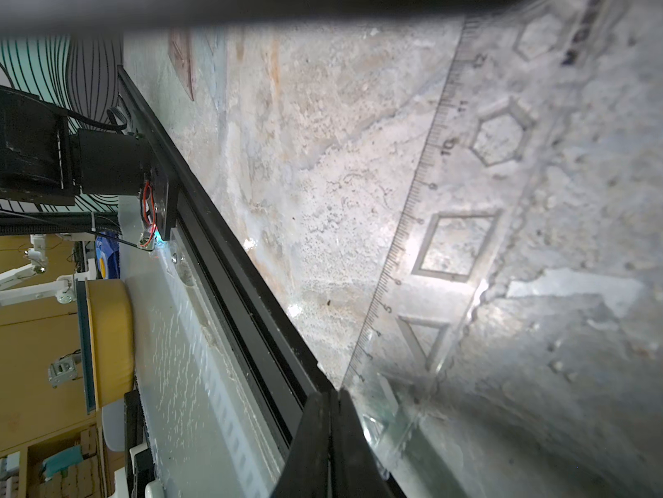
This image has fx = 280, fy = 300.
Query: 200 mm: is the point at (288, 138) farther than that from the camera?
A: No
B: Yes
Result: A
Query: How far into the scene is the point at (252, 474), counting from the camera?
A: 99 mm
B: 182 mm
C: 54 mm
Result: B
Query: Check which of the point at (525, 475) and the point at (114, 389) is farther from the camera.
A: the point at (525, 475)
B: the point at (114, 389)
Result: B
Query: Compute the depth of the point at (570, 406) in camera coordinates.
A: 100 mm
B: 63 mm
Result: B
Query: Kindly provide the distance between the point at (395, 161) and the point at (114, 389).
A: 1088 mm
B: 711 mm
Result: B
Query: Not the pixel distance, the real one: how far is the point at (252, 474) from the point at (570, 406)?
A: 54 mm
B: 189 mm
C: 29 mm
D: 101 mm
Result: B
Query: Looking from the camera, how much further away is the point at (395, 161) than the point at (563, 421)?
Result: 23 mm
